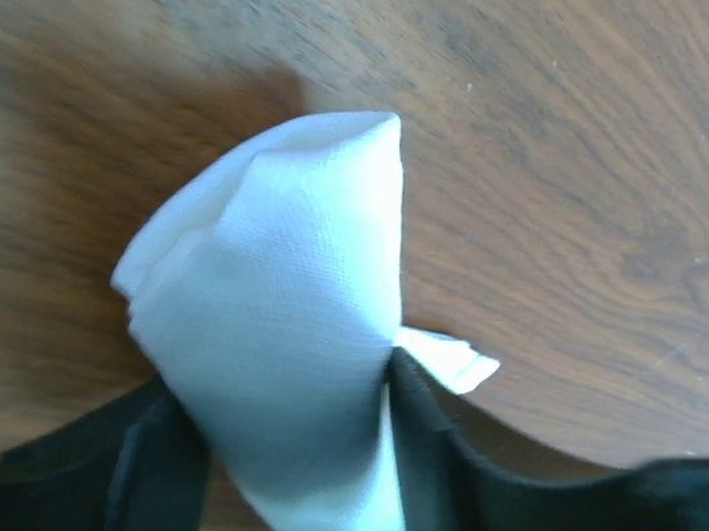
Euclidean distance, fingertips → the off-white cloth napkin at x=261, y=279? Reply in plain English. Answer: About 52 mm.
